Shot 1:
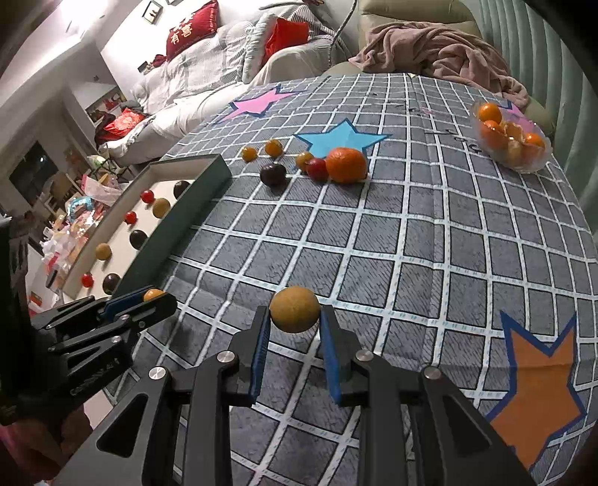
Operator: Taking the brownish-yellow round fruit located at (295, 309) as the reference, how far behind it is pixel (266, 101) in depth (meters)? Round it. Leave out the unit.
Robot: 0.34
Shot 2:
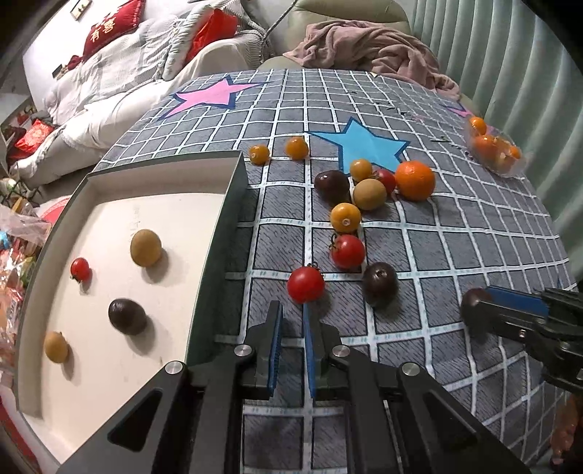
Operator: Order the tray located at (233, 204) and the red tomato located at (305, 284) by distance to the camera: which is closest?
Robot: red tomato
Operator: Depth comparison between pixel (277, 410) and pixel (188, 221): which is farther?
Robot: pixel (188, 221)
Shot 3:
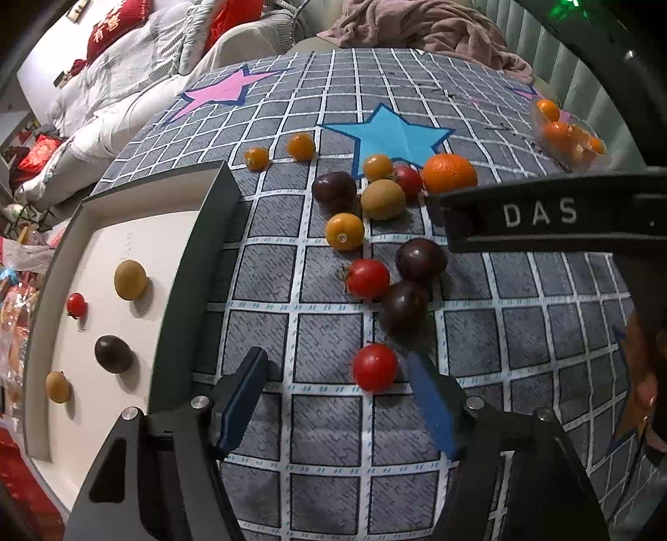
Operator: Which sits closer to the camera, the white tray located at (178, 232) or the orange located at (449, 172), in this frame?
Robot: orange
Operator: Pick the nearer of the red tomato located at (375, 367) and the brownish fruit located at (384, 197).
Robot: red tomato
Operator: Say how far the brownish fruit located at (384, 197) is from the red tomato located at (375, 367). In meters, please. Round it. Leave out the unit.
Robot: 0.10
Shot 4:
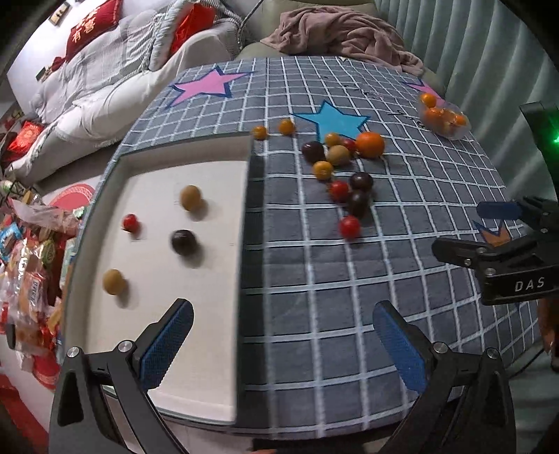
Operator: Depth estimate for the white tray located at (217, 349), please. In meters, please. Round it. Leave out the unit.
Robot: 0.16
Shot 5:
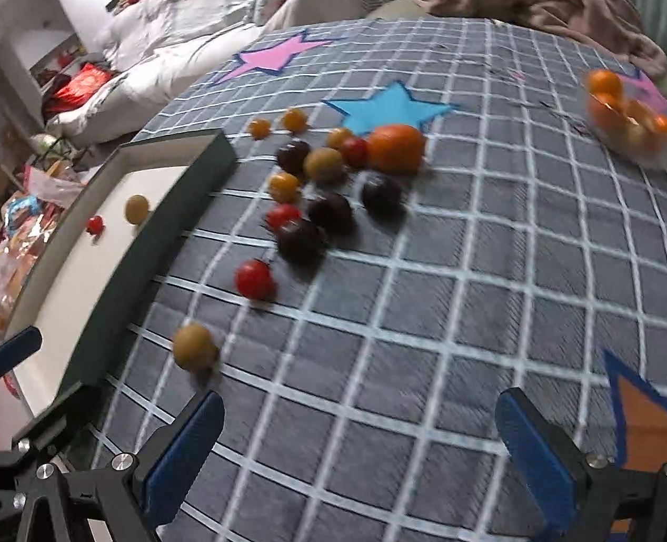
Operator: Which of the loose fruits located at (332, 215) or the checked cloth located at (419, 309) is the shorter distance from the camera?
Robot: checked cloth
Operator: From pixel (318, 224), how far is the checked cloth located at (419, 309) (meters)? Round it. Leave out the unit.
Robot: 0.08
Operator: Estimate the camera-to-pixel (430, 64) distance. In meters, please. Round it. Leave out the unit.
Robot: 0.32
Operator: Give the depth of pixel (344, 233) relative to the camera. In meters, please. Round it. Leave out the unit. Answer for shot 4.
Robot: 0.20
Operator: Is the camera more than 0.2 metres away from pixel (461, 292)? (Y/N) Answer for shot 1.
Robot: N
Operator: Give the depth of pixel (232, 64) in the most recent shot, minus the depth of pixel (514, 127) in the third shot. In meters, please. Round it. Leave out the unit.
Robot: 0.27
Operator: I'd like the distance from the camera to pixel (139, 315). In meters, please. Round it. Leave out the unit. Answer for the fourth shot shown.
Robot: 0.17
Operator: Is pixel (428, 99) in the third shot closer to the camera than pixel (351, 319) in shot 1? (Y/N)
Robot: N
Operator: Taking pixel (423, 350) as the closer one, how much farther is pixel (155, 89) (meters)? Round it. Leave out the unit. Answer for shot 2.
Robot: 0.59
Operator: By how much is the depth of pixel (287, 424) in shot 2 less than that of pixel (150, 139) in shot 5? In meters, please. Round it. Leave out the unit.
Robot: 0.21
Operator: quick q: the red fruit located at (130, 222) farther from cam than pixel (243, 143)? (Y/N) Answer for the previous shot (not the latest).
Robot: N
